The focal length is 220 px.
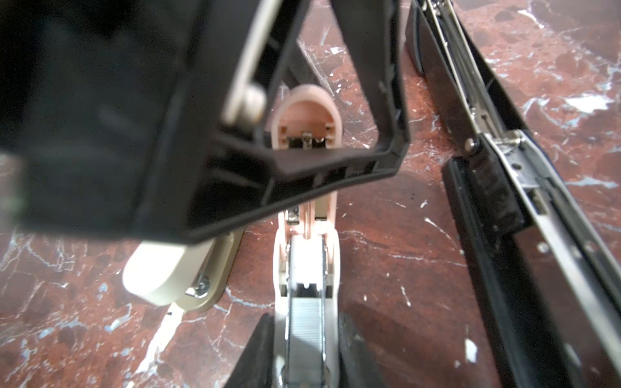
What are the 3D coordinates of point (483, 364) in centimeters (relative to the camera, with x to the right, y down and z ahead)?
(7.2, 6.3, 8.7)

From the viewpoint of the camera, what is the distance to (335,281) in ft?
0.285

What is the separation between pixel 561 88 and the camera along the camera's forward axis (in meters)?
0.139

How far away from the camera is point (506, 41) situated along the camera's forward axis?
167 millimetres

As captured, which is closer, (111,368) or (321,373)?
(321,373)

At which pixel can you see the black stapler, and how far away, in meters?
(497, 208), 0.092 meters

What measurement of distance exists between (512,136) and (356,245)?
8.6 centimetres

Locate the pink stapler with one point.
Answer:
(304, 111)

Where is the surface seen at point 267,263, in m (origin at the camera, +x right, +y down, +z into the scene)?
(-0.019, 0.035, 0.121)

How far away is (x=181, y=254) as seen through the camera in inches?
3.54

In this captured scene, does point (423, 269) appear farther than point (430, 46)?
No

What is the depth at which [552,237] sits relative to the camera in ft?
0.253

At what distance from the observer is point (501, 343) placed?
8.4cm

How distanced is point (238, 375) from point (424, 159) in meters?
0.135

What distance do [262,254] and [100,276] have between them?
0.105 metres

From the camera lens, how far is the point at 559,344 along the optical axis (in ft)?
0.243

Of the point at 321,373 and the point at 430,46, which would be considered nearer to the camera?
the point at 321,373

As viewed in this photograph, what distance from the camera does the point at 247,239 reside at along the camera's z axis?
0.130 metres
